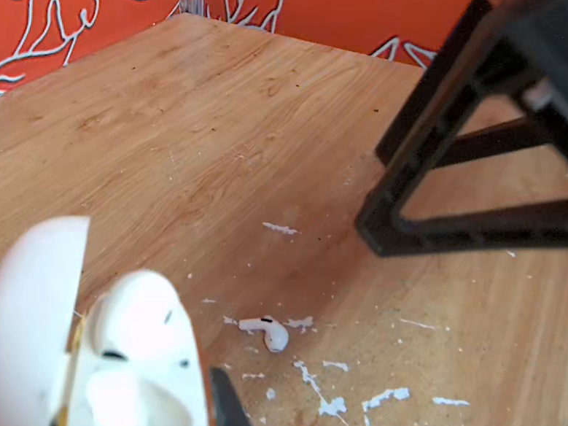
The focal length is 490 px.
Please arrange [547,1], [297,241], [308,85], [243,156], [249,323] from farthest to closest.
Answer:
1. [308,85]
2. [243,156]
3. [297,241]
4. [249,323]
5. [547,1]

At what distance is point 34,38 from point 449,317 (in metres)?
0.59

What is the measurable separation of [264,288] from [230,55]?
1.378ft

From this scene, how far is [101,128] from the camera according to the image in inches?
20.95

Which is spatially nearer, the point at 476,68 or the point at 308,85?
the point at 476,68

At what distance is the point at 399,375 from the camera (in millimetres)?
357

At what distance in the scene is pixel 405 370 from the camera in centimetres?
36.0

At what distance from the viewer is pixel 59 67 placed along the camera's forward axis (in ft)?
2.25

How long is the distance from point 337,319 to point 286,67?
0.40 metres

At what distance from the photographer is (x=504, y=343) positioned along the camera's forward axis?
38.7 centimetres

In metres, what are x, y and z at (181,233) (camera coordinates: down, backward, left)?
(0.017, -0.423, 0.088)

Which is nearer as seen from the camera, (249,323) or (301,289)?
(249,323)

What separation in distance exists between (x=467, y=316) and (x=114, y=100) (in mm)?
419

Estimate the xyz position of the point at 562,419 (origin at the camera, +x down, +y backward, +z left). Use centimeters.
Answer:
(10.0, -35.4, -14.1)

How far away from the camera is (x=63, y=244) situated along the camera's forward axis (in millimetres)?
81

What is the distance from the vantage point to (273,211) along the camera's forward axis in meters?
0.46

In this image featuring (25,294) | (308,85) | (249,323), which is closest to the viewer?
(25,294)

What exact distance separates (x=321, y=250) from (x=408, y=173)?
25.4cm

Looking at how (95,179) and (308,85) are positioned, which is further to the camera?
(308,85)

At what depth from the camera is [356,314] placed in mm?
388

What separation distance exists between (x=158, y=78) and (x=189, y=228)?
0.945 feet

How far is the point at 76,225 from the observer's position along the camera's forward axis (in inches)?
3.42

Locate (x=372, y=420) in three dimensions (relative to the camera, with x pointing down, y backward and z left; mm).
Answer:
(106, -332, -42)
